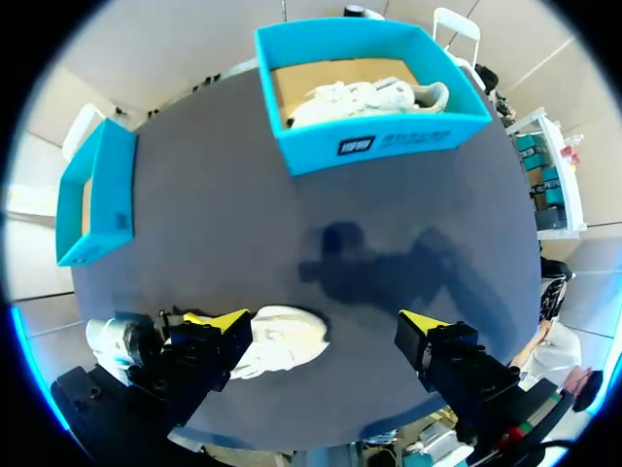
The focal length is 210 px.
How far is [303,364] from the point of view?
0.33 metres

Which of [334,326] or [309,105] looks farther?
[334,326]

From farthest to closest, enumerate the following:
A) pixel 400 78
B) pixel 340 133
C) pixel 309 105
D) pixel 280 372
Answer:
pixel 400 78, pixel 280 372, pixel 309 105, pixel 340 133

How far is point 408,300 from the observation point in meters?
0.35

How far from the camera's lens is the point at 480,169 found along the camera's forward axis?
367 millimetres

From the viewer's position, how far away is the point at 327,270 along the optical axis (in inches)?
13.47

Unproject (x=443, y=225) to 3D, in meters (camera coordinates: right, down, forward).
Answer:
(0.235, -0.028, 0.356)

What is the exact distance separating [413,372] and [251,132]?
59.7cm

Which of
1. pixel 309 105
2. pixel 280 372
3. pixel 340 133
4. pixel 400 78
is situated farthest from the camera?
pixel 400 78

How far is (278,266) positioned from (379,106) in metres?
0.30

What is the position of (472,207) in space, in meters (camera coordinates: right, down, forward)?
(0.326, -0.069, 0.361)

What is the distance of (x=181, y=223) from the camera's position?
1.093ft

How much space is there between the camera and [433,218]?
0.35 m

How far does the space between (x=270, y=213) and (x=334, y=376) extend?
32.9 centimetres

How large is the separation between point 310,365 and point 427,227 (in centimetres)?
34.2

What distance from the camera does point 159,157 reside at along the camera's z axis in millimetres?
335

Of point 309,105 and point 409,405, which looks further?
point 409,405

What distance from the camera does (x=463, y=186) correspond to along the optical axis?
0.36m

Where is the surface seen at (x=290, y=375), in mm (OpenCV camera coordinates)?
(-67, 263, 330)

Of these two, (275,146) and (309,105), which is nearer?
(309,105)

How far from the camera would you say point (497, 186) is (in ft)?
1.21

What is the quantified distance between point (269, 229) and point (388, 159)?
25.4 cm

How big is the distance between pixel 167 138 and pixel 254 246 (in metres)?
0.36
